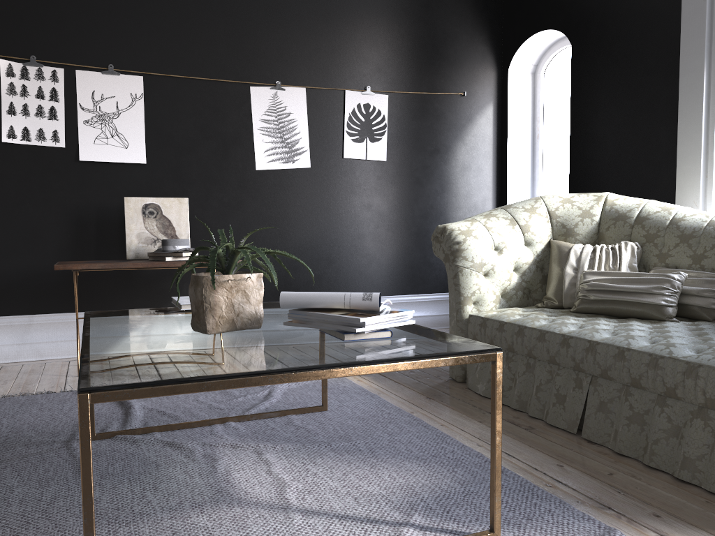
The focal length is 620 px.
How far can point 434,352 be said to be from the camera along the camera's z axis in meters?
1.69

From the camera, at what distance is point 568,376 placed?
111 inches

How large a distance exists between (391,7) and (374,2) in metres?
0.16

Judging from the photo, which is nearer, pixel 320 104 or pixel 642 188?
pixel 642 188

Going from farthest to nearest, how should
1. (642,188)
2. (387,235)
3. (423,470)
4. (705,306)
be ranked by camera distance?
(387,235) > (642,188) > (705,306) > (423,470)

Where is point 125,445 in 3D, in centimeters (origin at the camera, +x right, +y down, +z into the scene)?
(-98, 70, 260)

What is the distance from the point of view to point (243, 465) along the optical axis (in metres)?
2.37

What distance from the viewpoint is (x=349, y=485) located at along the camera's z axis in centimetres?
218

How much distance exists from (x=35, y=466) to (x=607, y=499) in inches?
82.4

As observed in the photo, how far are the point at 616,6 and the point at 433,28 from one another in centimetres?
158

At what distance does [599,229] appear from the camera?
378cm

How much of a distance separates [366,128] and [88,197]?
7.55ft

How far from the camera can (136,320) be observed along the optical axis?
7.70 feet

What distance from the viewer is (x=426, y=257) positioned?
566cm

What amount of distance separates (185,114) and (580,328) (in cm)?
334

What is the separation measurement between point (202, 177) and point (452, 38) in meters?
2.61

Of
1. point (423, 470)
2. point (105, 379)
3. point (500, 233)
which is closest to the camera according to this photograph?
point (105, 379)

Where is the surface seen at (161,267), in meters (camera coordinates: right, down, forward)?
(-1.29, -0.08, 4.06)

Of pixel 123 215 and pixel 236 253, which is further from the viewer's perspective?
pixel 123 215

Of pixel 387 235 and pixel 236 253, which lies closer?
pixel 236 253

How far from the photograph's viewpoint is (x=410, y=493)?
83.0 inches

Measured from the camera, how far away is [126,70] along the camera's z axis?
4.56 meters

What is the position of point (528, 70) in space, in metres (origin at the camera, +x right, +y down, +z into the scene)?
(1.61, -1.98, 5.83)
